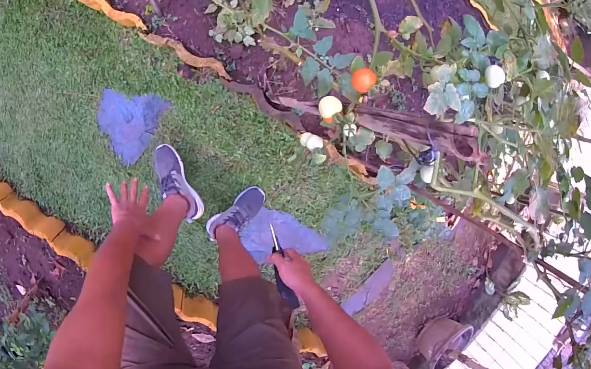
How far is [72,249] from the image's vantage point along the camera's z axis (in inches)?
34.94

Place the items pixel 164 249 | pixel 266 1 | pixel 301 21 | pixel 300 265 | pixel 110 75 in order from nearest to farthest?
pixel 266 1
pixel 301 21
pixel 300 265
pixel 164 249
pixel 110 75

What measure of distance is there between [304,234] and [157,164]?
26.72 inches

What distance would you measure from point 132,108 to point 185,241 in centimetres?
58.0

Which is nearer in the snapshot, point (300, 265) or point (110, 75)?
point (300, 265)

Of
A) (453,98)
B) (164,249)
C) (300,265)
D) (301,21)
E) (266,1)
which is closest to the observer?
(453,98)

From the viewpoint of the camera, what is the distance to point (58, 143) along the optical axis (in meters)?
0.869

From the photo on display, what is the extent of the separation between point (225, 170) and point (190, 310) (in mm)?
640

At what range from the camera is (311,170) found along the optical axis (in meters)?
1.214

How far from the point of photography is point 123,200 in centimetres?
61.6

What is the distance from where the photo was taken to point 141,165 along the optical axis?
100.2 centimetres

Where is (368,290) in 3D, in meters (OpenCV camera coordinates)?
(0.416, 0.598, 1.555)

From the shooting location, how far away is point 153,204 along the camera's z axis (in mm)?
1080

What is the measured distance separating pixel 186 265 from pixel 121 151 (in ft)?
1.831

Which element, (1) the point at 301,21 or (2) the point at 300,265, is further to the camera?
(2) the point at 300,265

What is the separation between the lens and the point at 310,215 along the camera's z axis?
1262 mm

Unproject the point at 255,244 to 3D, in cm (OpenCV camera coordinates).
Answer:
(-16.4, 25.8, 123.0)

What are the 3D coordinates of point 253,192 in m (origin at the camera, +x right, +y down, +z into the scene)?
(-0.162, 0.030, 1.136)

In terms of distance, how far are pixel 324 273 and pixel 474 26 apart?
1.350m

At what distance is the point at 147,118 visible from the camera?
95.5 cm

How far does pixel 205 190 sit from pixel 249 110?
0.355m

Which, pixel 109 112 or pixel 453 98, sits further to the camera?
pixel 109 112

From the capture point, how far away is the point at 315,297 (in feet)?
1.759
